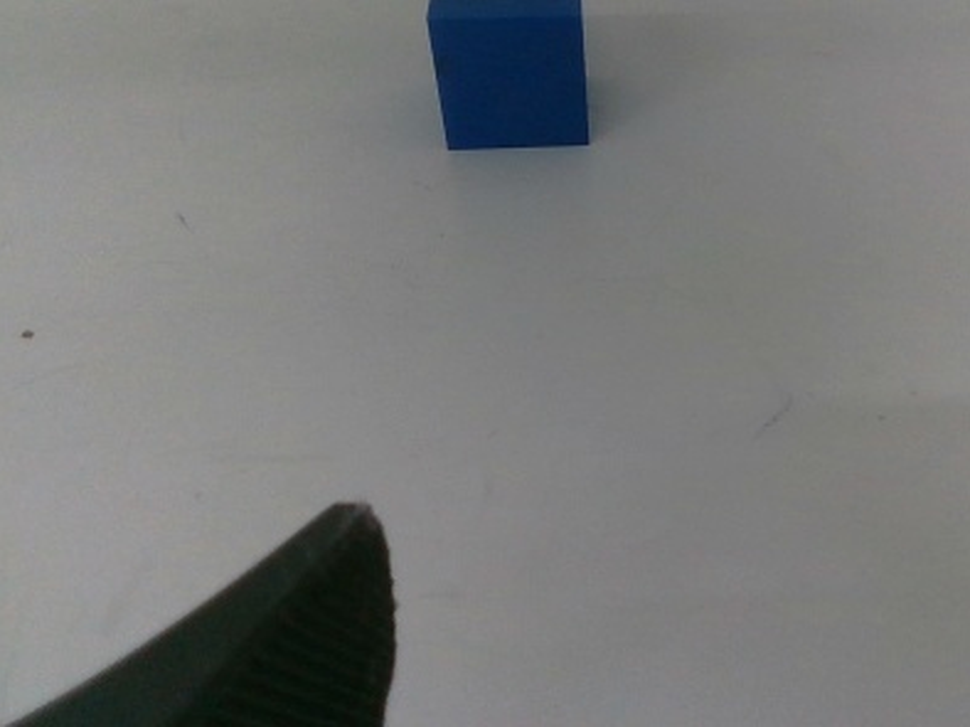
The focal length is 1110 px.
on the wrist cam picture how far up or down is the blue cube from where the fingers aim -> Up: 1.9 cm.
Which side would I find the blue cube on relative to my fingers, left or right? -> Left.
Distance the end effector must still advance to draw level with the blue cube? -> About 27.3 cm.
